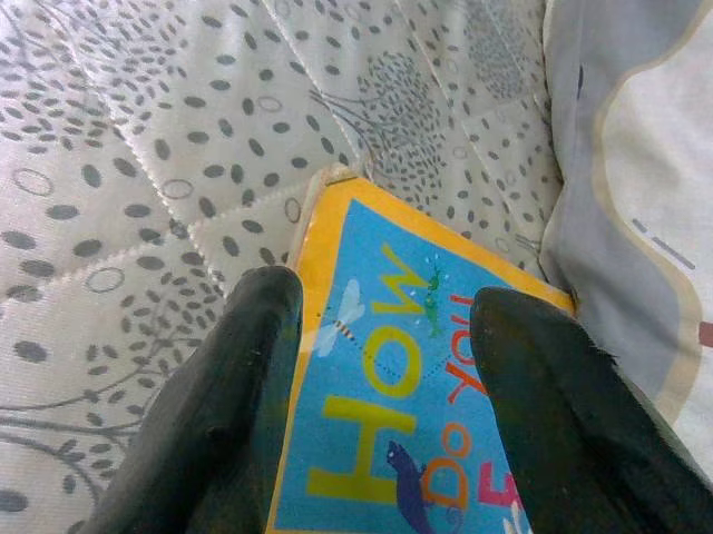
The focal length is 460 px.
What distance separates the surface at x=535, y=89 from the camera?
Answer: Approx. 33.9 centimetres.
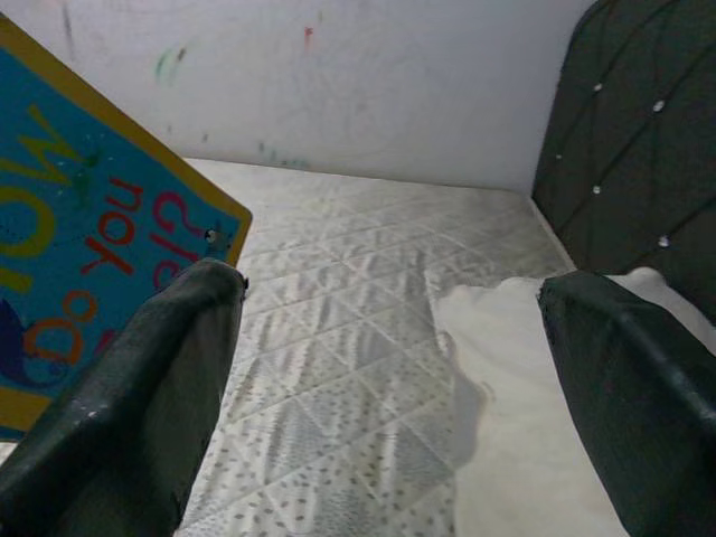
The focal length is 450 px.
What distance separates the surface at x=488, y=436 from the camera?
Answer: Approx. 44.4 centimetres.
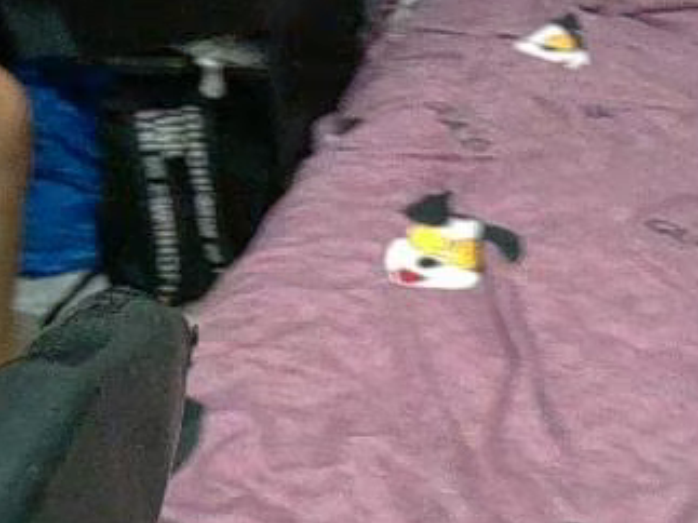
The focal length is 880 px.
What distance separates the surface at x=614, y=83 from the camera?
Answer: Approx. 99.1 centimetres.
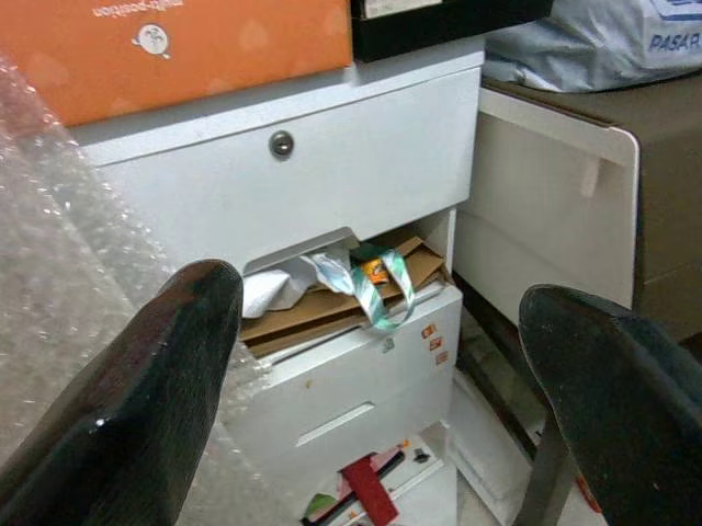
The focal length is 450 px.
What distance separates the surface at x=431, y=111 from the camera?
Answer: Approx. 42.3 centimetres.
